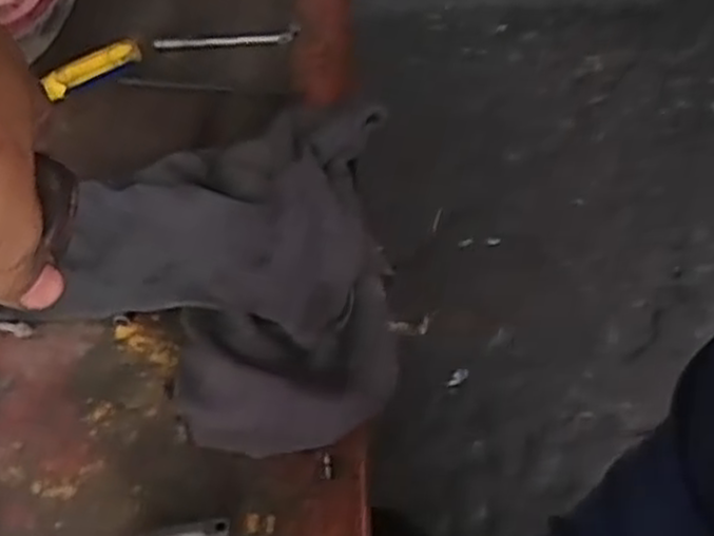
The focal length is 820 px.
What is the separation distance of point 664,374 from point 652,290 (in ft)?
0.482

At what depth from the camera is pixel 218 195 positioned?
2.122 feet

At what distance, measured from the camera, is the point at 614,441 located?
104.0 cm

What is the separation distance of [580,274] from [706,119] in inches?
17.79

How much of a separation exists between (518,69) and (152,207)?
3.250 ft

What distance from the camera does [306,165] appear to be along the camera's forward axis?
666 mm

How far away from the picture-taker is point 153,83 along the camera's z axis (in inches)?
31.64

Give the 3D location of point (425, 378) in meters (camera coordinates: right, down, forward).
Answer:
(0.092, 0.148, 1.099)

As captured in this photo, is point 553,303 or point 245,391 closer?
point 245,391

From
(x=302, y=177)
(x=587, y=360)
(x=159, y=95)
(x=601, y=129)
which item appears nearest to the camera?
(x=302, y=177)

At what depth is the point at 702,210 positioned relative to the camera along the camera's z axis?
1.288m

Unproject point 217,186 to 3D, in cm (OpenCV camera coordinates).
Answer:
(-11.2, -6.6, 66.2)

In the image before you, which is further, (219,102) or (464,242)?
(464,242)

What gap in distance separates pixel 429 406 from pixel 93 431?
0.574m

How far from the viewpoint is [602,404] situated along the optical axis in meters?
1.070

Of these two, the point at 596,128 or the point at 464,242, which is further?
the point at 596,128

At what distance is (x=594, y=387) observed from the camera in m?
1.092

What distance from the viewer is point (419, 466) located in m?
1.023

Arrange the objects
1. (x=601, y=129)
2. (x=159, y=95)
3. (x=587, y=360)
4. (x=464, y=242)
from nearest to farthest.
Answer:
(x=159, y=95) < (x=587, y=360) < (x=464, y=242) < (x=601, y=129)

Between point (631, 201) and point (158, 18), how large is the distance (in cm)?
79.0

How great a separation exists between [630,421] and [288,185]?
2.065ft

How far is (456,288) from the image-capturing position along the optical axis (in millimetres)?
1185

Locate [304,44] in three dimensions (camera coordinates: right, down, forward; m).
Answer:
(-0.057, -0.240, 0.880)
